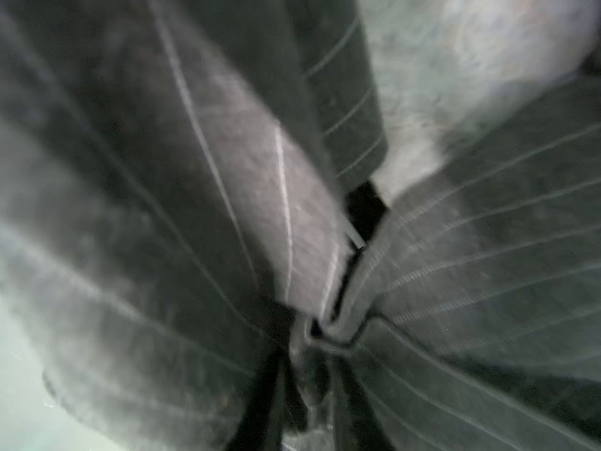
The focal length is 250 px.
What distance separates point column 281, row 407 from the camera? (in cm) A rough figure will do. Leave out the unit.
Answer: 6
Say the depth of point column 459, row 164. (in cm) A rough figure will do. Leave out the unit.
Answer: 7
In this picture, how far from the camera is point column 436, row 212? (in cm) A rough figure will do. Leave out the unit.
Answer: 7
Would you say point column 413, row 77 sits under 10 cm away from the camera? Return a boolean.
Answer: true
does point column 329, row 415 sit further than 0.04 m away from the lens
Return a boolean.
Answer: true
